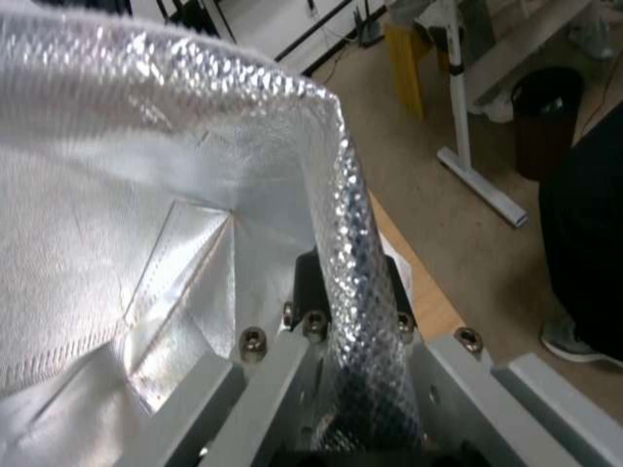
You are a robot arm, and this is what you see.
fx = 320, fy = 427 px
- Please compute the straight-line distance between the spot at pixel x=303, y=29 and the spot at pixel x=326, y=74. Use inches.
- 12.7 in
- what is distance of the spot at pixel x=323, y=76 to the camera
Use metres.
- 2.633 m
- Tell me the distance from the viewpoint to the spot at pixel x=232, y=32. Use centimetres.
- 237.1 cm
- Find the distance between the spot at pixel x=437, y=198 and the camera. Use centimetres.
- 146.6 cm
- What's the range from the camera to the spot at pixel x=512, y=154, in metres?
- 1.391 m
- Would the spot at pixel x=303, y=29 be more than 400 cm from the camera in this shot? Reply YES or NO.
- NO
